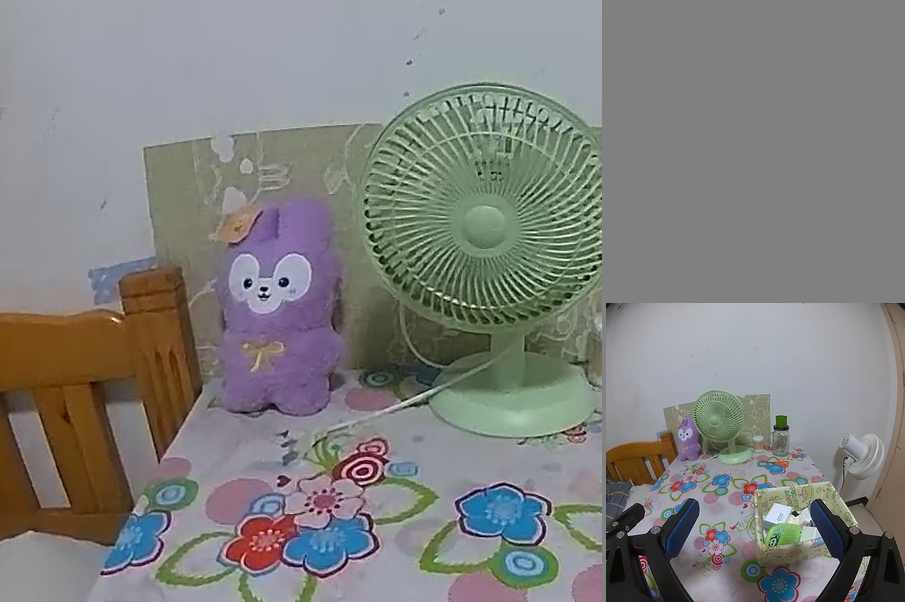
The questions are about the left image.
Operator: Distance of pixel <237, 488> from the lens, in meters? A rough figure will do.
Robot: 0.56 m
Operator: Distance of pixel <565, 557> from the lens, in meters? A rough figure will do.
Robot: 0.41 m
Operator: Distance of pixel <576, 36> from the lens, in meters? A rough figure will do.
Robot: 0.63 m
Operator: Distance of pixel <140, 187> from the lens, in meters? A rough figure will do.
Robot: 0.75 m
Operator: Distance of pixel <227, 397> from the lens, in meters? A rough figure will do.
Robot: 0.71 m
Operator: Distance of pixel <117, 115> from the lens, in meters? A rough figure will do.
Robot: 0.73 m
